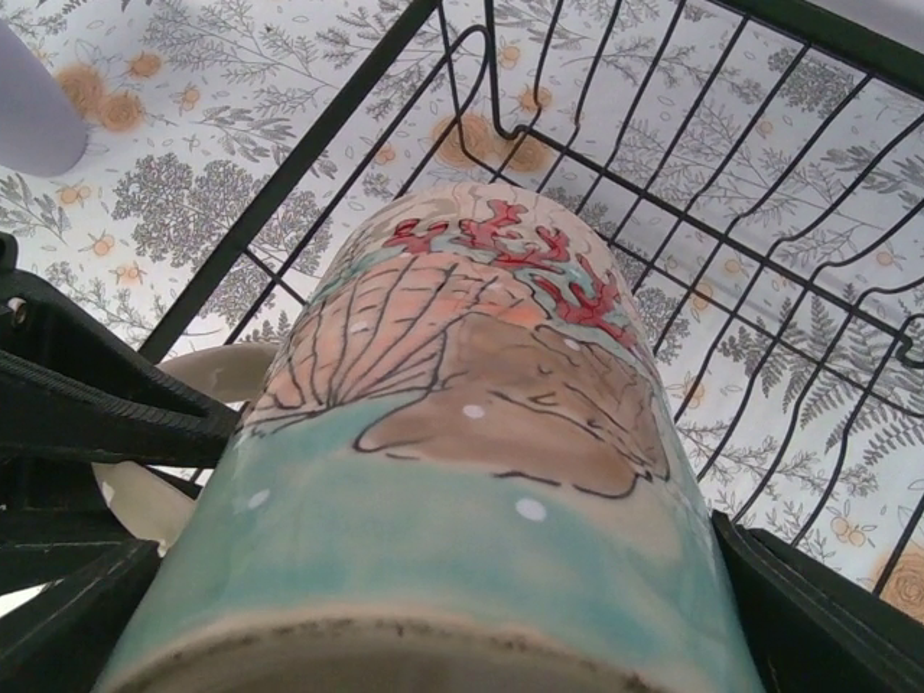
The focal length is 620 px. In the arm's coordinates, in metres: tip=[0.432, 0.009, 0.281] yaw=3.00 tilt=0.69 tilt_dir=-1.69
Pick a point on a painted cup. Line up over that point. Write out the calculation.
Painted cup: pixel (448, 540)
Where the gripper would land: (444, 572)
Error right in the image ≈ 0.002 m
Error up in the image ≈ 0.006 m
Image right, in the arm's axes = (cos(yaw), sin(yaw)) = (cos(3.00), sin(3.00)) = (-0.990, 0.141)
Image up, in the arm's axes = (-sin(yaw), cos(yaw)) = (-0.141, -0.990)
Move = error right × image right + error up × image up = 0.002 × (-0.990, 0.141) + 0.006 × (-0.141, -0.990) = (-0.003, -0.006) m
New position = tip + move = (0.432, 0.009) + (-0.003, -0.006) = (0.429, 0.003) m
Length of the move = √((-0.003)² + (-0.006)²) = 0.007 m
Lined up before moving (within 0.02 m)? 0.007 < 0.02, so yes
